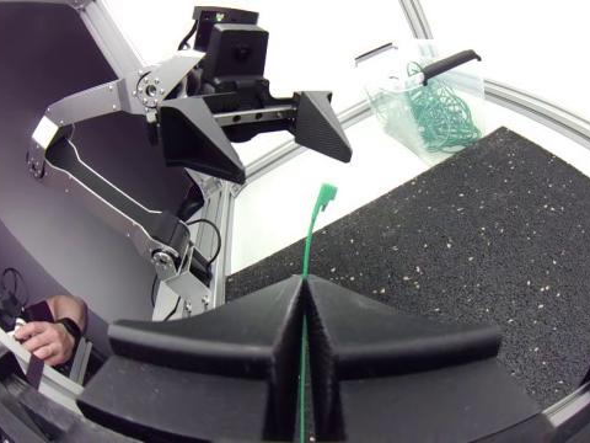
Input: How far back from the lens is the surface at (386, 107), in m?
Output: about 0.474 metres
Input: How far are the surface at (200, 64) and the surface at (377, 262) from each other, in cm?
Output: about 31.7 centimetres
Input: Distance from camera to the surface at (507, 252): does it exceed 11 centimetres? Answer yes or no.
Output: yes
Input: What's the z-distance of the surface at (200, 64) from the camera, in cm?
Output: about 23.9 centimetres
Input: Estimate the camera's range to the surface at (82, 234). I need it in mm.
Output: about 1201 millimetres
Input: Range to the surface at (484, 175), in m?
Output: about 0.347 metres
